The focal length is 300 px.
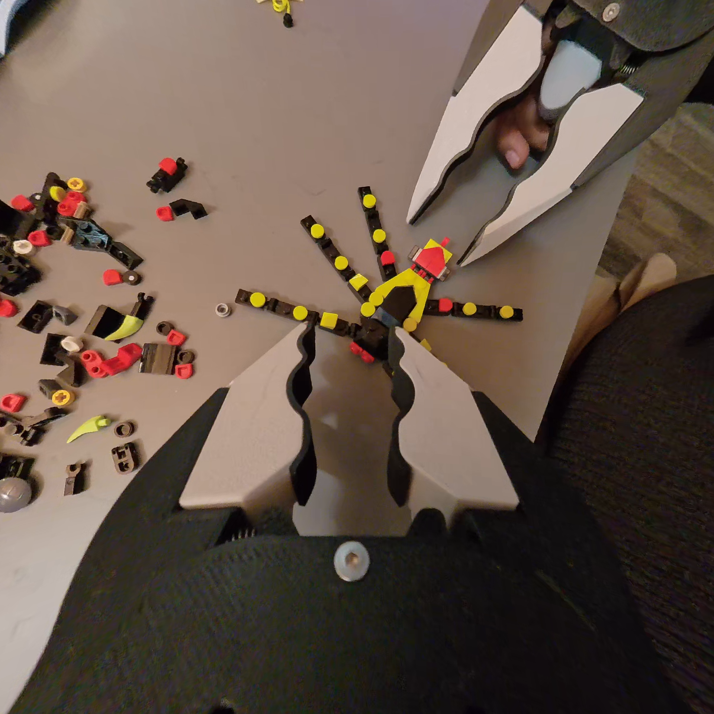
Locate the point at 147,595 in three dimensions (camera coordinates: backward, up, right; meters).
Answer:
(-0.048, -0.038, -0.034)

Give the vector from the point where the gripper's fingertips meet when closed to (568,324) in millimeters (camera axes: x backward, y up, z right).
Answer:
(-58, 8, 149)

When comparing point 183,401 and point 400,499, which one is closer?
point 400,499

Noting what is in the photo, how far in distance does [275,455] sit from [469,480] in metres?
0.046

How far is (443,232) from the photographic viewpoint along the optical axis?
208 millimetres

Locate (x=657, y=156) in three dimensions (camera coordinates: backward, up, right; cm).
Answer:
(-130.0, 86.9, 130.5)

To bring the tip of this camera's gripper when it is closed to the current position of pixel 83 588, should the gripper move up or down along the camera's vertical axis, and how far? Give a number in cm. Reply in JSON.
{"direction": "down", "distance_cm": 5.3}

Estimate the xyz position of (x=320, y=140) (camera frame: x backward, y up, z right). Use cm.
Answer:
(-20.6, 14.9, -2.5)

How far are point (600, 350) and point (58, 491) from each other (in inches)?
12.60

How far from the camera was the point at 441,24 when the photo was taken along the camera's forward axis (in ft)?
0.803

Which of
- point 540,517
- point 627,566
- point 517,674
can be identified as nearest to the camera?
point 517,674

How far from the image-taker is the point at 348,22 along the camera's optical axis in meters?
0.229

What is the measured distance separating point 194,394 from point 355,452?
0.307 ft

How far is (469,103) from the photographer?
15.6 centimetres

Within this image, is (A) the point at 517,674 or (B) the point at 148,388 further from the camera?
(B) the point at 148,388

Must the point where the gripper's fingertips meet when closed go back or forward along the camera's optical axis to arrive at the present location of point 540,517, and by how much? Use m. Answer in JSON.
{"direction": "back", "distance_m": 0.092}

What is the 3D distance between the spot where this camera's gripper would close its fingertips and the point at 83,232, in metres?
0.160

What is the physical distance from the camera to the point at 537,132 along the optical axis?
0.192 meters

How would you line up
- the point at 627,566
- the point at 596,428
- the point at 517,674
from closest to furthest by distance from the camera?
the point at 517,674 → the point at 627,566 → the point at 596,428

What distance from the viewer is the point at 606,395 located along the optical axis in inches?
7.22

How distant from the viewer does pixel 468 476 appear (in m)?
0.068

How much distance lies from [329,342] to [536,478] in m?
0.131

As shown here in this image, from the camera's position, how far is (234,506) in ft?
0.204

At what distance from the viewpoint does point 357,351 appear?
0.551 feet

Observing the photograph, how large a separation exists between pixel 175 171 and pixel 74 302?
9.3 cm

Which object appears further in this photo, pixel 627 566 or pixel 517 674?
pixel 627 566

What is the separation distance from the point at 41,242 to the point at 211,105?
133mm
